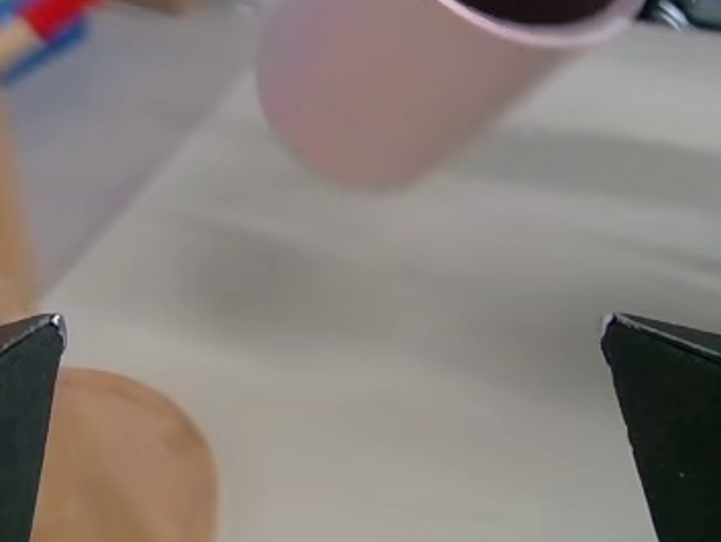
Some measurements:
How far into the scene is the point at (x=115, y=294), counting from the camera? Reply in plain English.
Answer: Along the camera's viewing axis, the point at (x=115, y=294) is 14.3 in out.
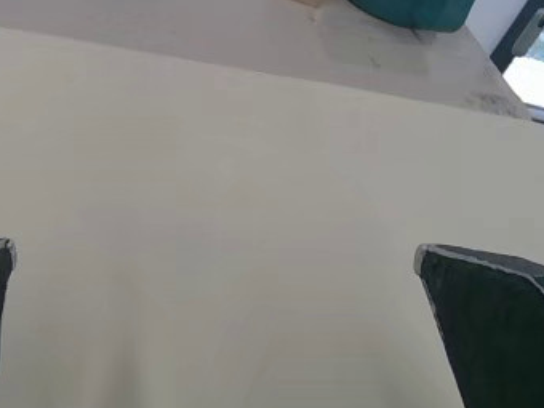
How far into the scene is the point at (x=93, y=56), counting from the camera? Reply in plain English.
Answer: Along the camera's viewing axis, the point at (x=93, y=56) is 9.9 in out.
